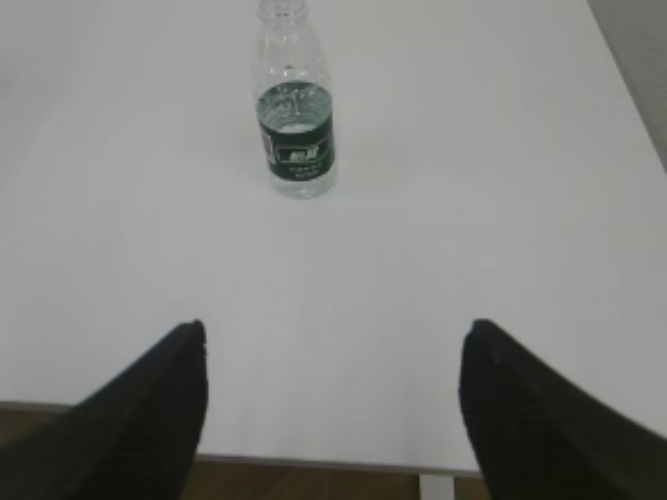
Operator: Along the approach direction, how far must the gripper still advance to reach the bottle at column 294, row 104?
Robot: about 28 cm
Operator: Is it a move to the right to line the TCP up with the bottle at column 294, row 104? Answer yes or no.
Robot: no
